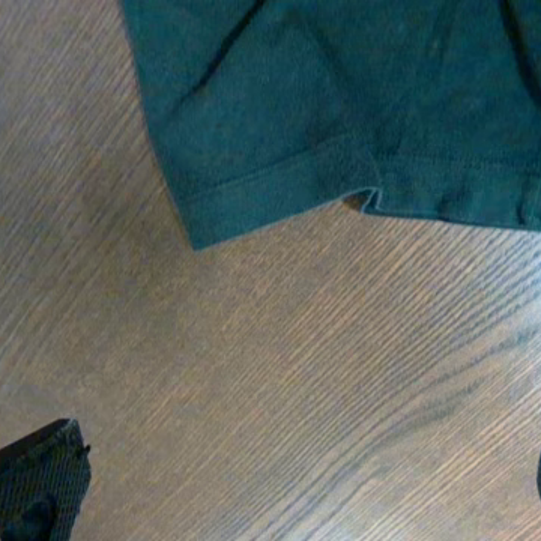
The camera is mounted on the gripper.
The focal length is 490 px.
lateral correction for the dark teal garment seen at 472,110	6 cm right
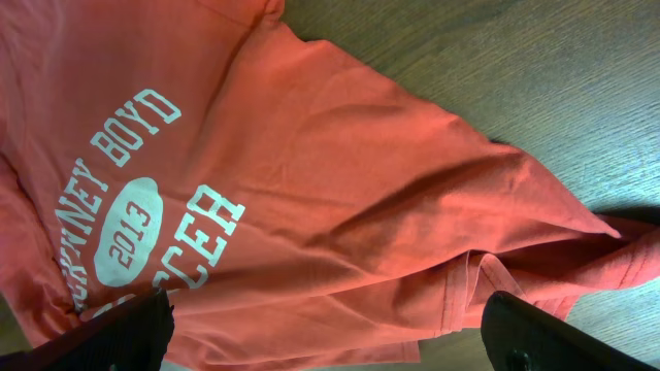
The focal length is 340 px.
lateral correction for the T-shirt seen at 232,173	9 cm left
